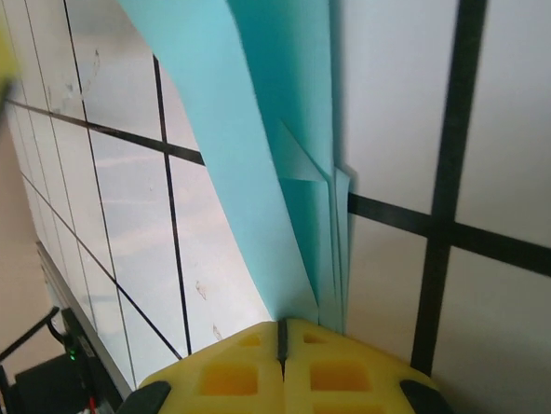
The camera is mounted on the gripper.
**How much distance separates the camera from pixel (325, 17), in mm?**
61 mm, roughly.

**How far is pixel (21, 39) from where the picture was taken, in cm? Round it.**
Somewhere near 29 cm.

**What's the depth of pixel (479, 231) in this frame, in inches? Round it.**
2 in or so.

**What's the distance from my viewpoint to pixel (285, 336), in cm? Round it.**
Somewhere near 8 cm.

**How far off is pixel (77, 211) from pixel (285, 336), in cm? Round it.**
About 25 cm apart.

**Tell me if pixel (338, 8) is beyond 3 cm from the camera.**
yes

